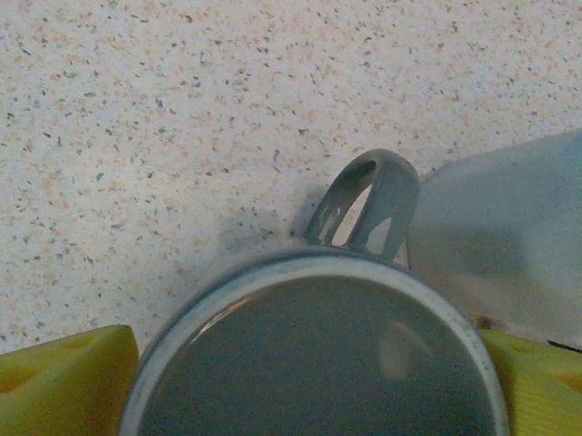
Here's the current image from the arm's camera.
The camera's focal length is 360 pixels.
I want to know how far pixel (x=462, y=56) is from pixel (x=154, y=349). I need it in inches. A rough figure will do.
8 in
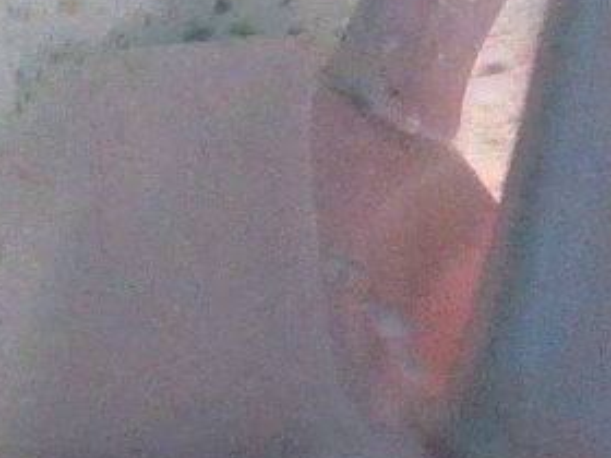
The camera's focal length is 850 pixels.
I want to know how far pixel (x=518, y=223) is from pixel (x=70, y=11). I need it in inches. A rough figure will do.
3 in
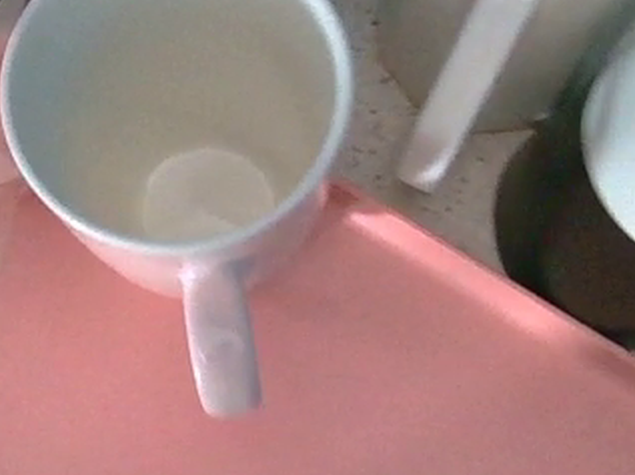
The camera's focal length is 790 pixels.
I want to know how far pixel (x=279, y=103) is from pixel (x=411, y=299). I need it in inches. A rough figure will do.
3 in
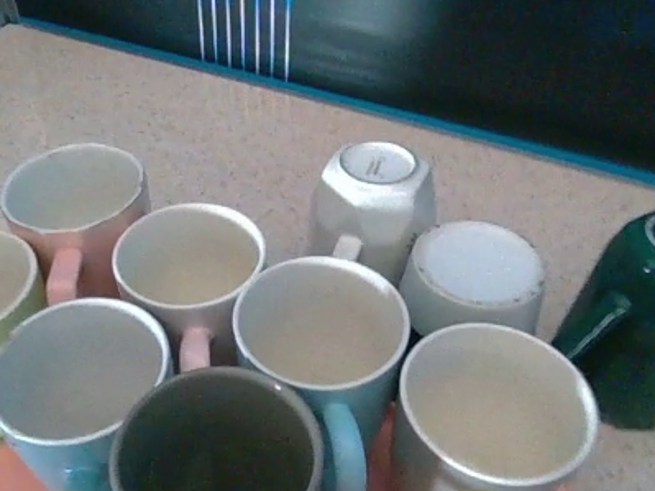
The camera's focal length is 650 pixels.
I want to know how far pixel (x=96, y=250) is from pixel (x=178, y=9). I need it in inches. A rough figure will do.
19 in
